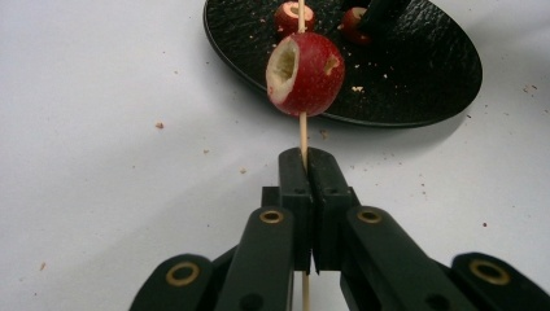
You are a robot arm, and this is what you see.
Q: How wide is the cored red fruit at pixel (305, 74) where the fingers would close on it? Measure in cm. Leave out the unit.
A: 2.7
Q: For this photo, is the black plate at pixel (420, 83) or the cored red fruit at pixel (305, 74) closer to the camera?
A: cored red fruit
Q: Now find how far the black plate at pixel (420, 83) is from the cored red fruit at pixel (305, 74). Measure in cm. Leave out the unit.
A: 14.4
